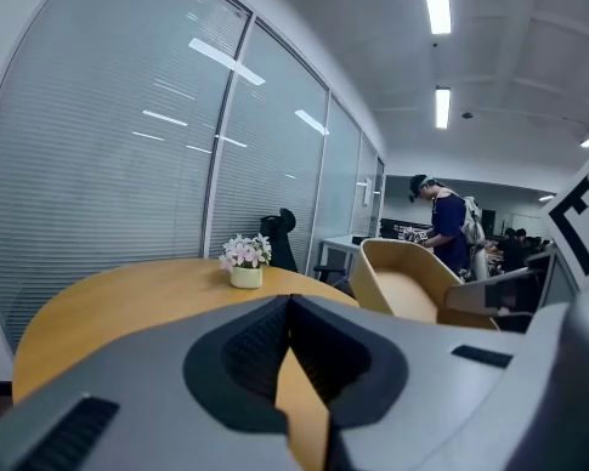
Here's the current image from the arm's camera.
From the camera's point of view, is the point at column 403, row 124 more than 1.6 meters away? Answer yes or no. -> Yes
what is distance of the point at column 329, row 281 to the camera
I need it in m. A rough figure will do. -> I'd say 2.4 meters.
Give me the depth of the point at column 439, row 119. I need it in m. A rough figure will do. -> 2.2 meters.
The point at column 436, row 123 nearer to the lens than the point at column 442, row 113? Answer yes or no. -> No
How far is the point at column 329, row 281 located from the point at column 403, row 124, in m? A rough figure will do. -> roughly 3.7 meters
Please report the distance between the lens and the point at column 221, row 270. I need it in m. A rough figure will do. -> Close to 0.8 meters.
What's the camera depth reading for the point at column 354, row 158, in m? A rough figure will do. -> Roughly 2.3 meters.
